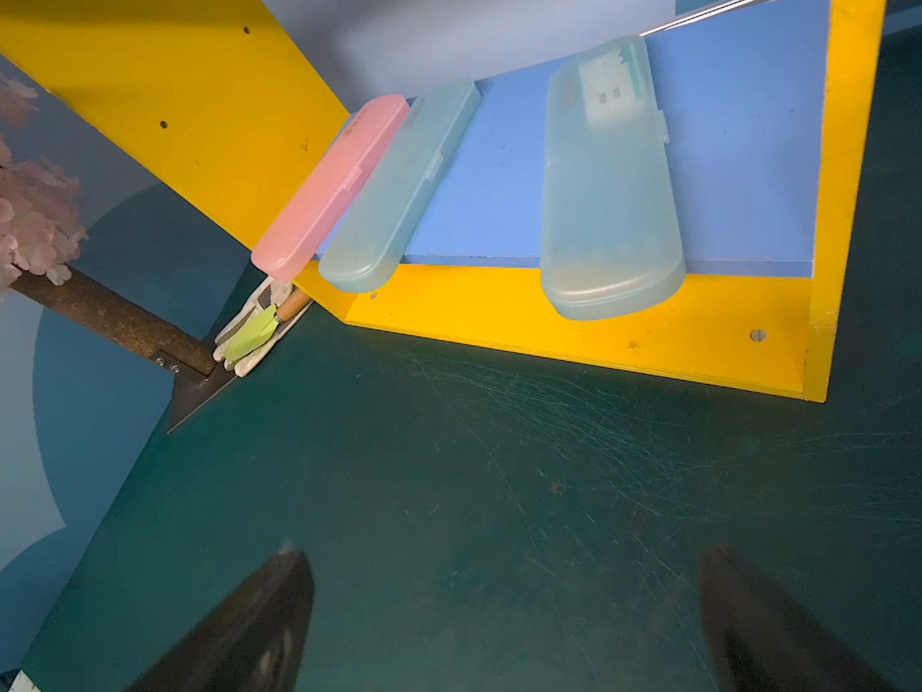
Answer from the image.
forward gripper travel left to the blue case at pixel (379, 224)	29.2 cm
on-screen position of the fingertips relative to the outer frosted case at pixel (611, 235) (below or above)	below
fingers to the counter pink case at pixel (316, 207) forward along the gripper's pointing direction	36.5 cm
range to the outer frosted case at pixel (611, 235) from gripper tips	18.9 cm
